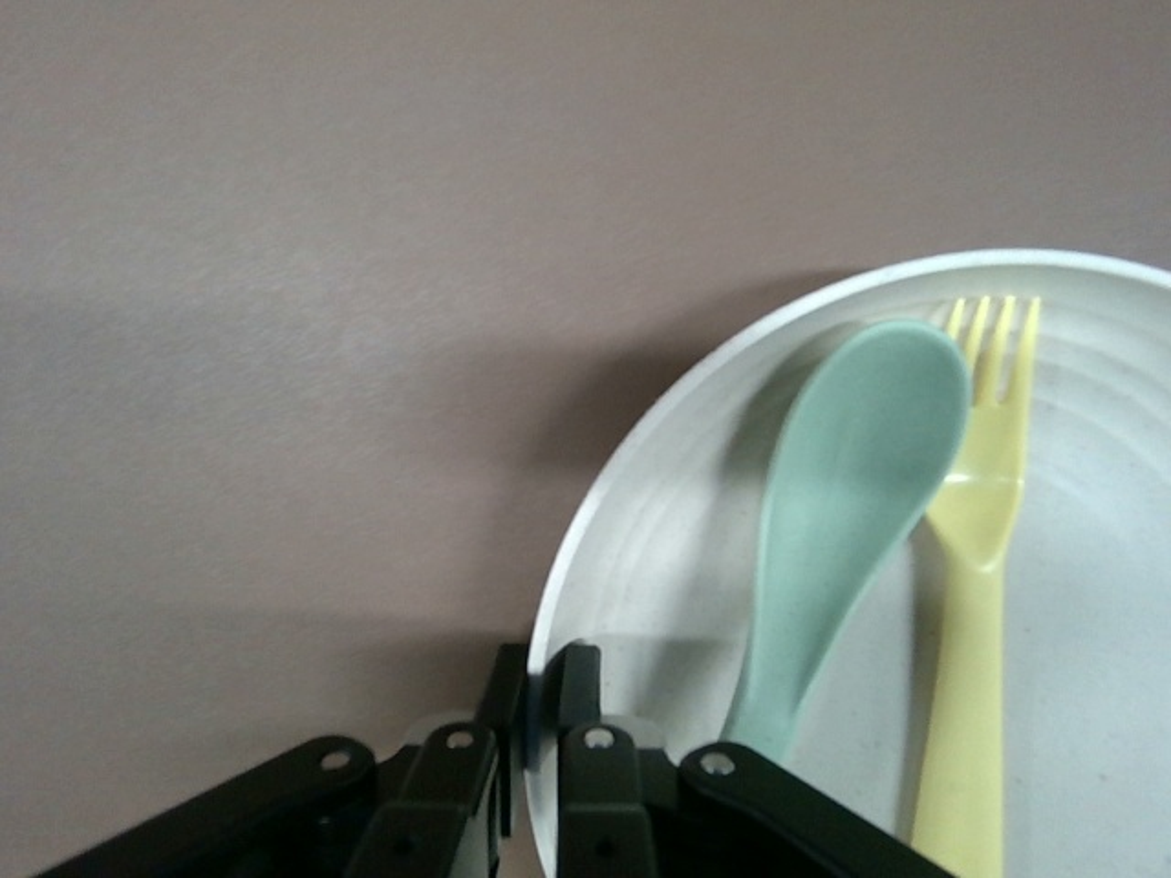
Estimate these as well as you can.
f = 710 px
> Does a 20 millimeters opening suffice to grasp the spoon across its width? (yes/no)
no
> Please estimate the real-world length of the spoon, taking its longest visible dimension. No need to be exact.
approx. 83 millimeters
